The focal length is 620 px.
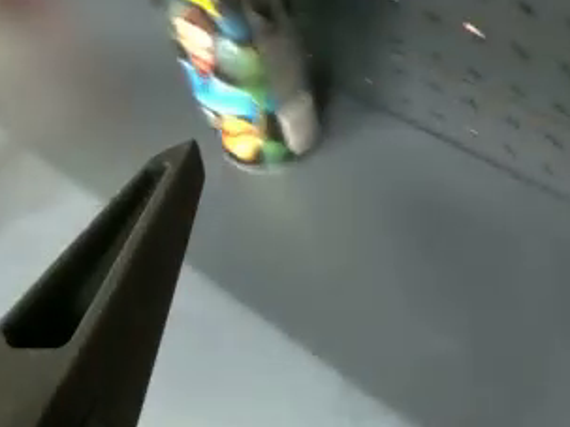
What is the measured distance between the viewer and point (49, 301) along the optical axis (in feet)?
0.296

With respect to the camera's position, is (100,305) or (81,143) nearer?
(100,305)

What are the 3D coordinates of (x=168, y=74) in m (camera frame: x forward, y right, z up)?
(0.476, -0.084, 0.104)

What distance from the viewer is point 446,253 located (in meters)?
0.341

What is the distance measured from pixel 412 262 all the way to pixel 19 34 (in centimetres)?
38.5

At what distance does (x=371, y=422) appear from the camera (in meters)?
0.304

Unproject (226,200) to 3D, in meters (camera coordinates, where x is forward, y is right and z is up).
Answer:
(0.399, -0.035, 0.009)

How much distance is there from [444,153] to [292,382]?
6.49 inches

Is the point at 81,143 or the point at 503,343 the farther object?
the point at 81,143

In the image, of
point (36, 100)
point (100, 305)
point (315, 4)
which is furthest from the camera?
point (36, 100)

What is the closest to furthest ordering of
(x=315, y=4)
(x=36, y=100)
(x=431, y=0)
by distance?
(x=431, y=0) < (x=315, y=4) < (x=36, y=100)

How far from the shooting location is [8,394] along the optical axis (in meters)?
0.076

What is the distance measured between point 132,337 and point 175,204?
0.026 meters

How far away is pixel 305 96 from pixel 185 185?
0.256 m

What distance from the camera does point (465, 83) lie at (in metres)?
0.327

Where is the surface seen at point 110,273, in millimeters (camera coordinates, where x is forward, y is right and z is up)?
(93, -24, -8)

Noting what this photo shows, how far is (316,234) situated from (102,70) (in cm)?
23.2

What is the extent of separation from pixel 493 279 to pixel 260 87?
0.538 feet

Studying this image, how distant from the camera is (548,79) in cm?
28.4

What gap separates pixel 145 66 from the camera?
1.593ft

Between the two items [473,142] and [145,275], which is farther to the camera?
[473,142]

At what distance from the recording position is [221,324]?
13.91 inches

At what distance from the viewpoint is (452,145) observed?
1.237 ft
